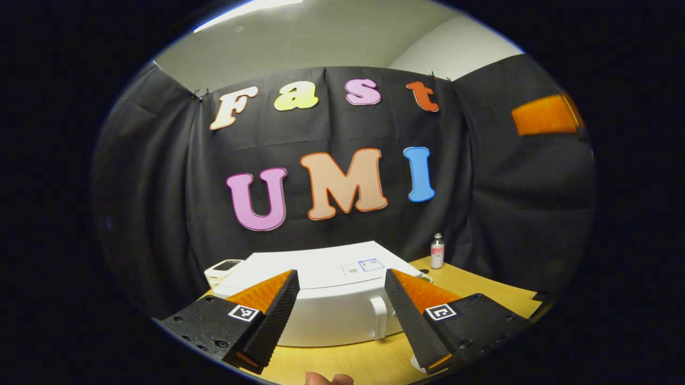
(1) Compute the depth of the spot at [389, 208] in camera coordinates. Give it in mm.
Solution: 734
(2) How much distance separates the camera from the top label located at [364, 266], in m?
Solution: 0.326
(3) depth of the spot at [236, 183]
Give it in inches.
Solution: 25.7
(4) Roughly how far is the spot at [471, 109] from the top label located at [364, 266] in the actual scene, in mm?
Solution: 1141
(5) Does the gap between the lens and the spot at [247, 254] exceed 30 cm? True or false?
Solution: true
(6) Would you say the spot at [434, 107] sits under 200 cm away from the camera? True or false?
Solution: true
